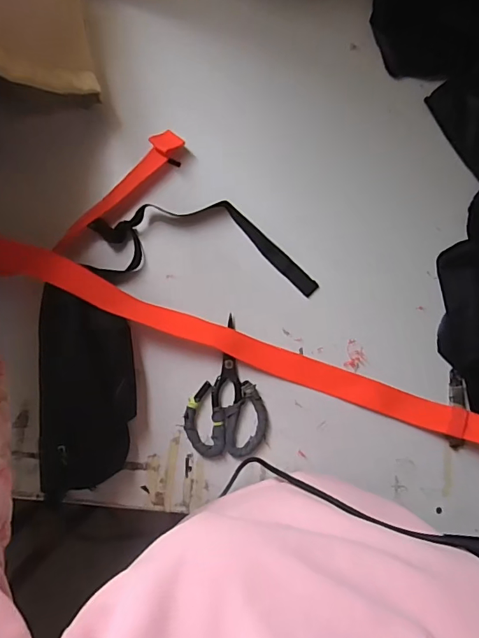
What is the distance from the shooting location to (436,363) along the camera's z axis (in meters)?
0.615

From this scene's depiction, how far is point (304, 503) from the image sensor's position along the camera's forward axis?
38.5 centimetres

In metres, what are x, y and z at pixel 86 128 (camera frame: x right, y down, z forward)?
(-0.218, -0.270, 0.638)

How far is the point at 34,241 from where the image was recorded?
25.00 inches

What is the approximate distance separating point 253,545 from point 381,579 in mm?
73

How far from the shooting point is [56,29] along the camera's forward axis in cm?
53.1

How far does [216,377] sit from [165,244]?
0.197 metres

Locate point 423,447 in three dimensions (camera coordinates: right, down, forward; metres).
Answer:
(0.246, 0.172, 0.600)

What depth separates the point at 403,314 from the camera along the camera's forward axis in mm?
630

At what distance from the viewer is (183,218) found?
63.0 cm

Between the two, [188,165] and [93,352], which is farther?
[188,165]

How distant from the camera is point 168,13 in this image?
2.125 ft

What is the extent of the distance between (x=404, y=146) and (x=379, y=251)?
0.494 ft

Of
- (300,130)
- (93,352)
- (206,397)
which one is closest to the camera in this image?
(93,352)

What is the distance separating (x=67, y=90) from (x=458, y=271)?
1.832 feet

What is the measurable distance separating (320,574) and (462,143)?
0.627 m

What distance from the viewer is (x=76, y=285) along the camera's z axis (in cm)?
56.6

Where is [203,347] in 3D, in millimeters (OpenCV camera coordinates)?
(-48, 39, 603)

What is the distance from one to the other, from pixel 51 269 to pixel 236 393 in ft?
0.930

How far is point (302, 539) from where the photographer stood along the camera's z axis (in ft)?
0.889

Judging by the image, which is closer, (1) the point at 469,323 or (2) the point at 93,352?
(2) the point at 93,352

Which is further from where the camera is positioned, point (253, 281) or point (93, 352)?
point (253, 281)

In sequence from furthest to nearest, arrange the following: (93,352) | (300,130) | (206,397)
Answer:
(300,130), (206,397), (93,352)
